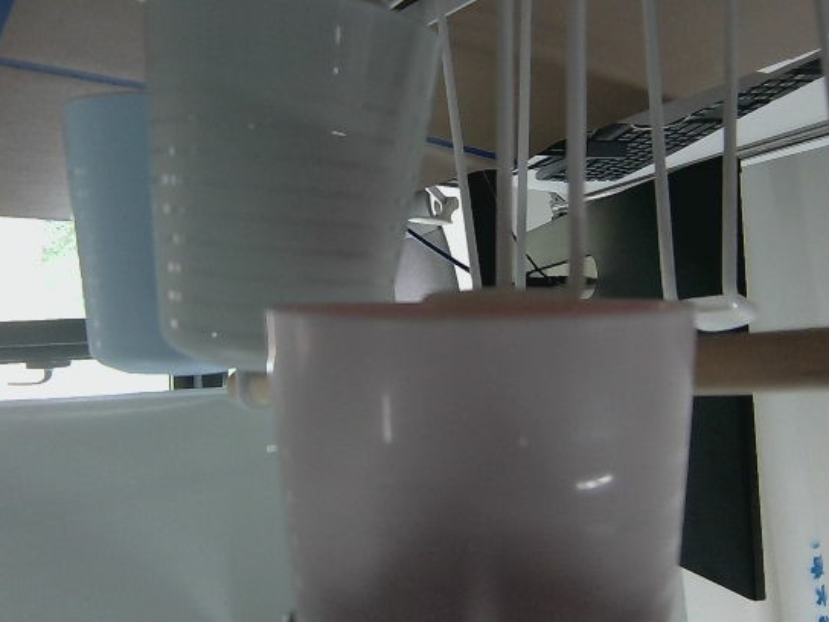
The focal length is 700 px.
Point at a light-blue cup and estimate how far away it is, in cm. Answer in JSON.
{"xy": [107, 127], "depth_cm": 20.1}
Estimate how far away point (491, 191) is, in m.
0.74
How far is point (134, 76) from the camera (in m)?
0.39
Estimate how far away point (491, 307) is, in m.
0.09
